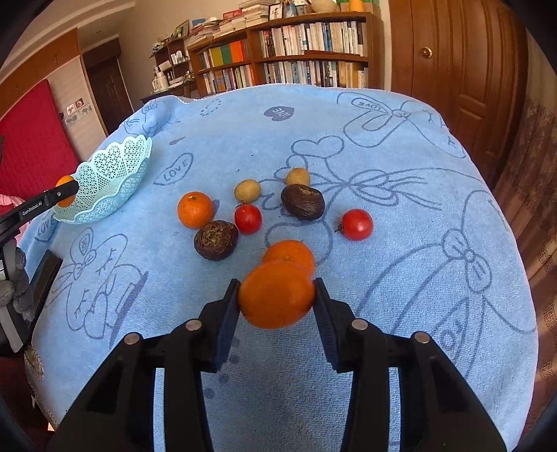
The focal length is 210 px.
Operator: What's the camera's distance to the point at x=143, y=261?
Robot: 19.4 cm.
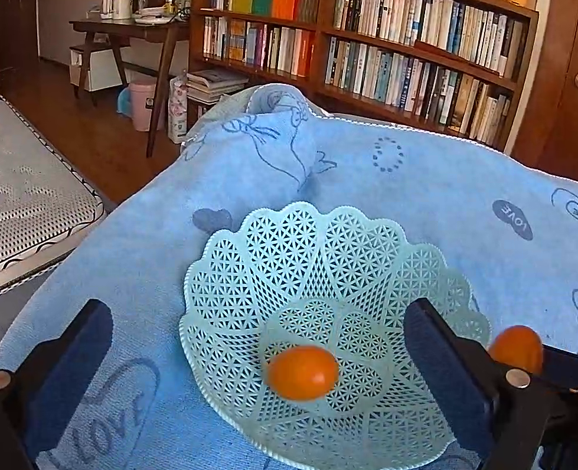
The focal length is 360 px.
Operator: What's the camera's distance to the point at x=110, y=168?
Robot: 179.4 cm.
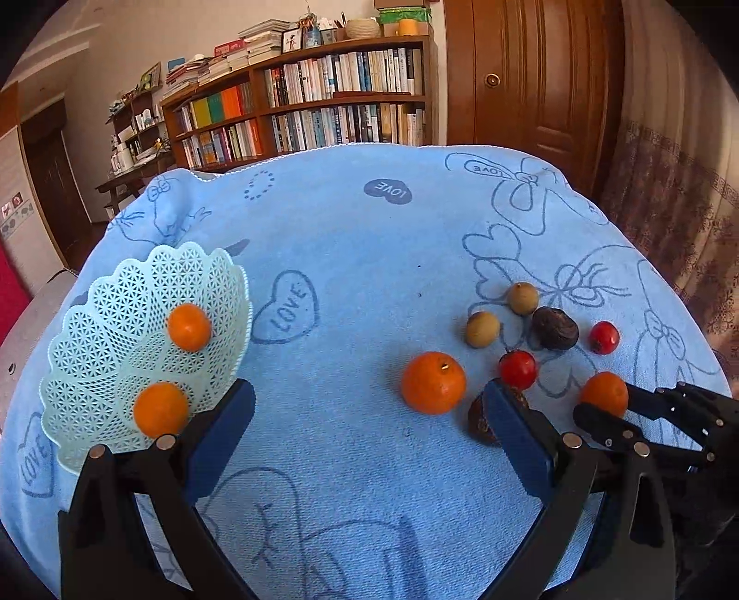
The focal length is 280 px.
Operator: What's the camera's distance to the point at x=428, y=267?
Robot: 25.8 cm.
